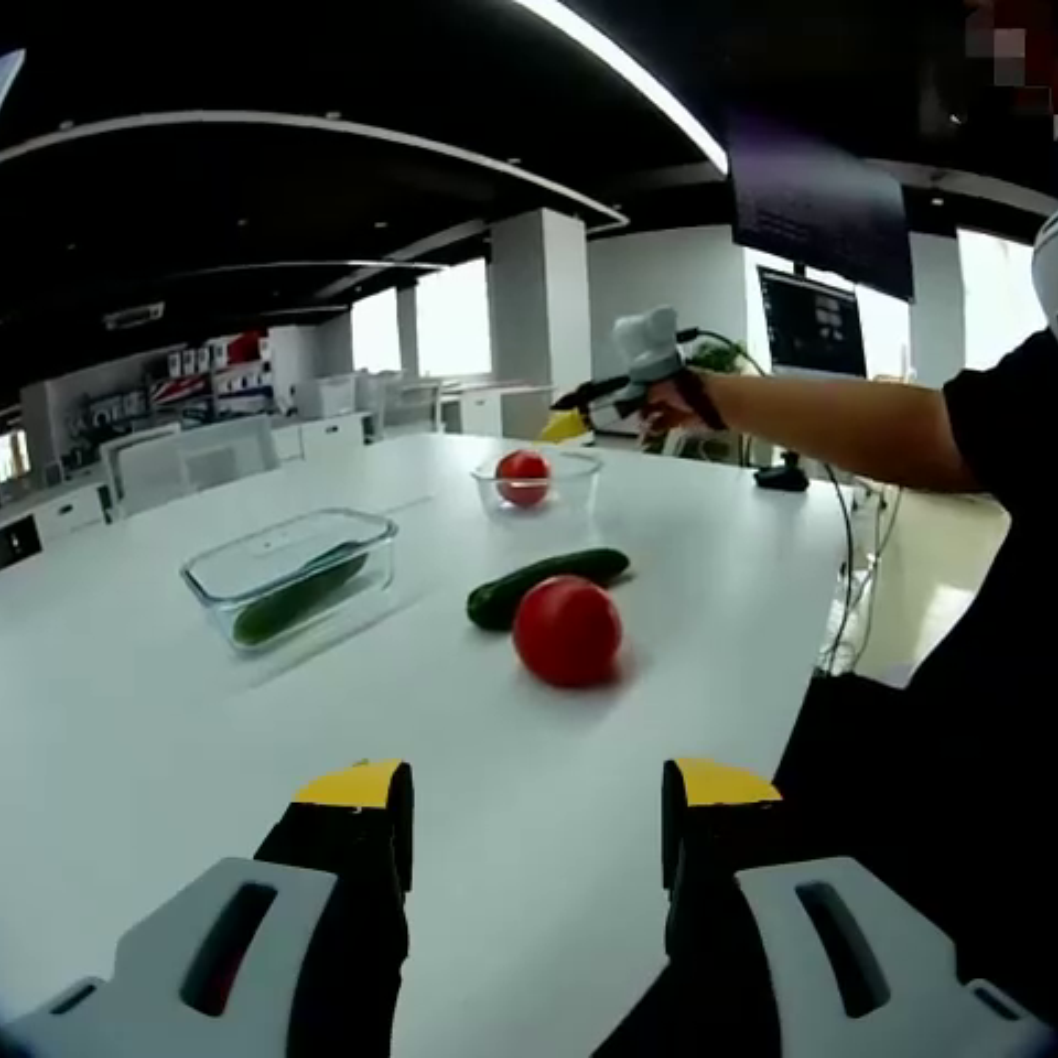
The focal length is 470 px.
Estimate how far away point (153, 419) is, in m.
4.244
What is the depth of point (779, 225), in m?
0.652
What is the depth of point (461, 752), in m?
0.235
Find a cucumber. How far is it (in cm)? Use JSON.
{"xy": [296, 600], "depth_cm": 32.9}
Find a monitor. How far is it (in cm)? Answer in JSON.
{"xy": [812, 318], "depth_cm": 81.7}
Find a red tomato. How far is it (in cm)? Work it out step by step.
Pixel: (567, 633)
Opposite edges: (566, 576), (566, 686)
Span in pixels = 686 - 576 = 110 px
Real span: about 6.9 cm
Distance = focal length * real span / span in pixels = 470 * 6.9 / 110 = 29.5 cm
